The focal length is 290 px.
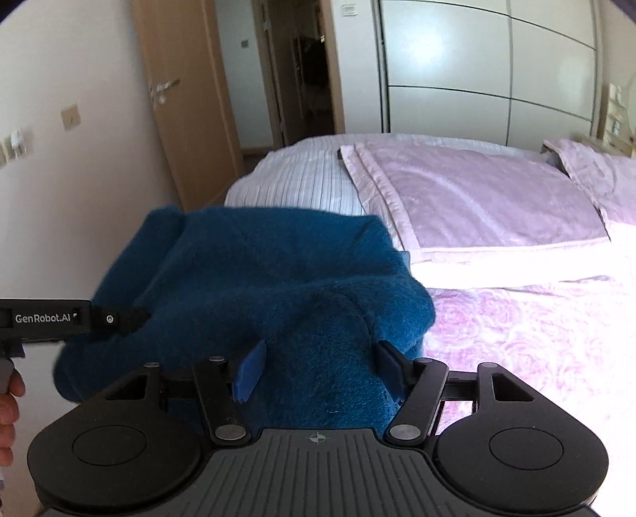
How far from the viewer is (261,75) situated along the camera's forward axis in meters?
2.535

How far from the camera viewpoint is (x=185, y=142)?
4.710 ft

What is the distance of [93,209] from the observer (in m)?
0.969

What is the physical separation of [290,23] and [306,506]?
4120 mm

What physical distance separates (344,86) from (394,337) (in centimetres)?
196.9

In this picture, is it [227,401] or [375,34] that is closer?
[227,401]

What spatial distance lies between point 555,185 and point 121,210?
5.304ft

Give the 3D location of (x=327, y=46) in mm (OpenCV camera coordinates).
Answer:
(71, -1473, 1490)

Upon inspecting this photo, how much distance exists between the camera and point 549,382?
0.336 m

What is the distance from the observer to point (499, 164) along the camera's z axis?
1.951 feet

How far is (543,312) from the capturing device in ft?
1.448

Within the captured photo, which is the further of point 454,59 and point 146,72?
point 454,59

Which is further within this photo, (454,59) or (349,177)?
(454,59)

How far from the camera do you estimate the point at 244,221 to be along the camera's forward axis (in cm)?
22.3

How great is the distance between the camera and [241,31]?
215.9cm

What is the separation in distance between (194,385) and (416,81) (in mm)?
2069

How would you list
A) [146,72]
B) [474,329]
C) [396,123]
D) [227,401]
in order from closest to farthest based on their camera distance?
[227,401] < [474,329] < [146,72] < [396,123]

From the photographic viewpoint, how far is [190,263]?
19.8 cm

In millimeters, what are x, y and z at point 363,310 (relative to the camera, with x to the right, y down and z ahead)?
(23, 17, 144)

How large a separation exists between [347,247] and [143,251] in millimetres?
173

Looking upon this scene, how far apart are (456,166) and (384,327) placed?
0.575 m

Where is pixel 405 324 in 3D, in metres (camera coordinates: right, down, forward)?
(0.045, 0.025, 0.144)

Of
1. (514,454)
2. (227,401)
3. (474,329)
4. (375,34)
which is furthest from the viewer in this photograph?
(375,34)
